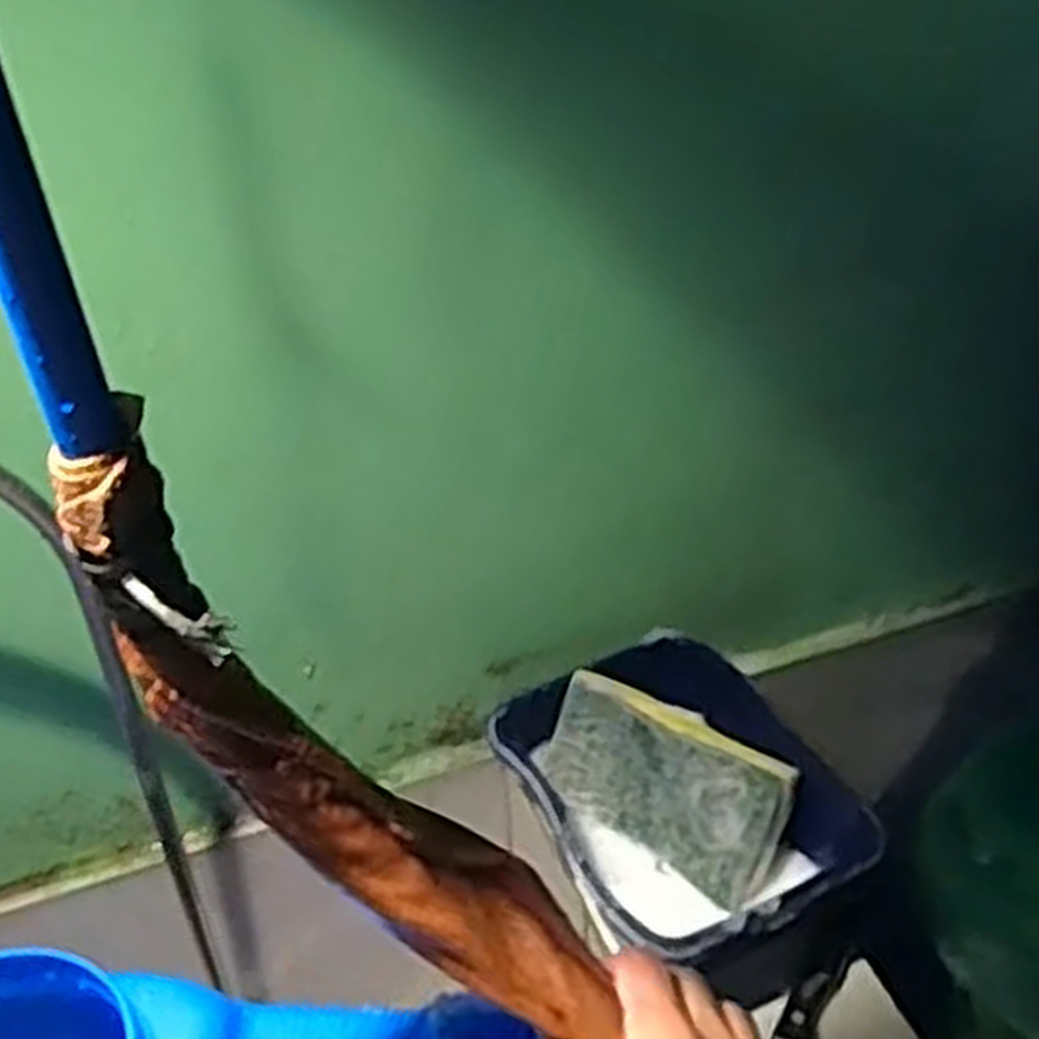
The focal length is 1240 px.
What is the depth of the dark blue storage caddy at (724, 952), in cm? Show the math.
Edges: (551, 681), (821, 970)
Physical size ~ 24.4 cm
Apparent size = sqrt((821 - 551)**2 + (970 - 681)**2) = 396 px
Distance = focal length * physical size / apparent size = 1240 * 24.4 / 396 = 76.4 cm
